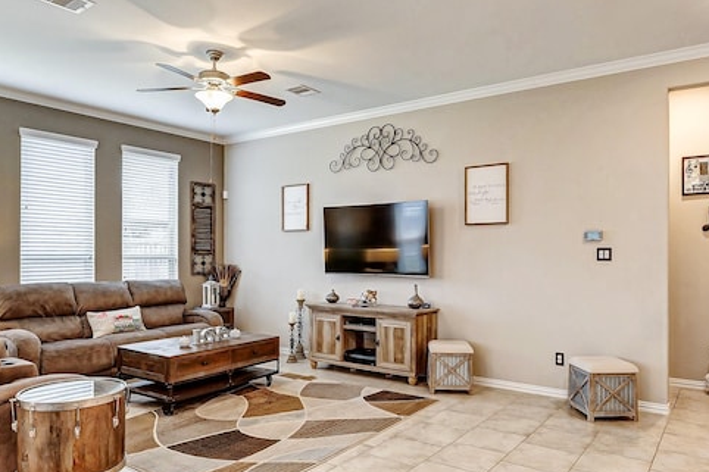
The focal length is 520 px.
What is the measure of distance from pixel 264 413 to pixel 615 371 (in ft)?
9.24

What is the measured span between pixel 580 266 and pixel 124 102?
4982 millimetres

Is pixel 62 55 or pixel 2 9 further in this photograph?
pixel 62 55

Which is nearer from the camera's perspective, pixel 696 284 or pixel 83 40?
pixel 83 40

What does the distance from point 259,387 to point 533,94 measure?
12.6ft

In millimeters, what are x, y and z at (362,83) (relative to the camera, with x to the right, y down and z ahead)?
(75, -1466, 5081)

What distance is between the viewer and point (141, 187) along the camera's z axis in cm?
659

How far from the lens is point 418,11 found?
3603 mm

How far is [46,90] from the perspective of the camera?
533 cm

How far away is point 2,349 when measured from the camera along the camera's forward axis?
14.6ft

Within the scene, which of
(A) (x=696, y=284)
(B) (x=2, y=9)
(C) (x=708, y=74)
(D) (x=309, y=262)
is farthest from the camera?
(D) (x=309, y=262)

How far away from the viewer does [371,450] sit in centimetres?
348

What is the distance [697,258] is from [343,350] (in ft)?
12.1

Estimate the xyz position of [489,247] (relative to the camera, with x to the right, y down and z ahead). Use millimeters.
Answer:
(1337, 120, 5230)

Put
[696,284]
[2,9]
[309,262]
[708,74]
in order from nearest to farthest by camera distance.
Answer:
[2,9] < [708,74] < [696,284] < [309,262]

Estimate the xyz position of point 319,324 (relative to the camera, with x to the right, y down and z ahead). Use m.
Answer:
(-0.40, 1.02, 5.98)

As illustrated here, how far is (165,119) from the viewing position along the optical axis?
6527 millimetres

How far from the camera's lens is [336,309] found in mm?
5830

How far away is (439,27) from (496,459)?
301 cm

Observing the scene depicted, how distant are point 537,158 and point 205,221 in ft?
14.8

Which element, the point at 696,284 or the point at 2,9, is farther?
the point at 696,284

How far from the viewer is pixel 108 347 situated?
5.04 meters

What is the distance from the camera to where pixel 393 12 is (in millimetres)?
3626
